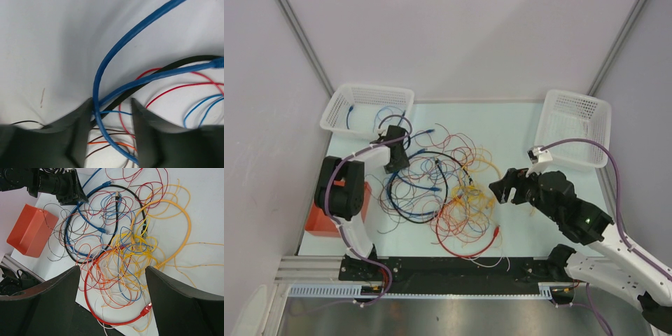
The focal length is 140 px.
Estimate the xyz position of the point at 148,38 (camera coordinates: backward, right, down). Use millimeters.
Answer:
(-128, 33, -44)

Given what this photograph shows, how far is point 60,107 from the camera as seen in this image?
0.499 ft

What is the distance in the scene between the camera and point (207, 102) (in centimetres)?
15.3

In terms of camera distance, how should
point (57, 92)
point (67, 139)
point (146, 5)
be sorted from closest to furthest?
1. point (67, 139)
2. point (146, 5)
3. point (57, 92)

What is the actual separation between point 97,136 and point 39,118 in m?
0.071

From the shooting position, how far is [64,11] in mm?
119

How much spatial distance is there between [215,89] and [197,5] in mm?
89

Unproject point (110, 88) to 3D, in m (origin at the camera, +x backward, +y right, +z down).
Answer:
(-0.145, -0.003, 0.004)

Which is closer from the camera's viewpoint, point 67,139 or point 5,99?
point 67,139

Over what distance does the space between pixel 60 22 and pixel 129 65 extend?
7.4 cm

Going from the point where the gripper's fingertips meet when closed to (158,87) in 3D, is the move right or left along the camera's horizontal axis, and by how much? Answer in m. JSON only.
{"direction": "right", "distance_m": 0.050}

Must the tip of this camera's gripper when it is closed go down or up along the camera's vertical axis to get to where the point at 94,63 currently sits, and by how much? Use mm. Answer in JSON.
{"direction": "up", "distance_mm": 39}

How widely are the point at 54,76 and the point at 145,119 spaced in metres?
0.100

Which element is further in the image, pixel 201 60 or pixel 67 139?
pixel 201 60

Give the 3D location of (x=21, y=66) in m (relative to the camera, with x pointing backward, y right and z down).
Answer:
(-0.135, -0.092, -0.018)

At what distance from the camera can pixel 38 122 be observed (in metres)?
0.159

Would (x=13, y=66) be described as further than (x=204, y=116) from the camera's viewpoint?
No

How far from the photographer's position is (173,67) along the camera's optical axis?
13.4cm

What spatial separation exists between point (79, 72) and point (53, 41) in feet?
0.121

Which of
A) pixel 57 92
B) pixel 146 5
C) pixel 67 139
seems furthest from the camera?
pixel 57 92

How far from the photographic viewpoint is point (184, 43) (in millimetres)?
130

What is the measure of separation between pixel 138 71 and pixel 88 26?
6.4 cm

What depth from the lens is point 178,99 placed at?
0.151 meters

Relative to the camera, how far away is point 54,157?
5.8cm

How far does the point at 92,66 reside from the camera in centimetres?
13.6

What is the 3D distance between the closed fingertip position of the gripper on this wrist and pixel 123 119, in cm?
2.8

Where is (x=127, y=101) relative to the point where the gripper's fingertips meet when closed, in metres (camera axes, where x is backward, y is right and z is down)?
(-0.001, 0.017, 0.001)
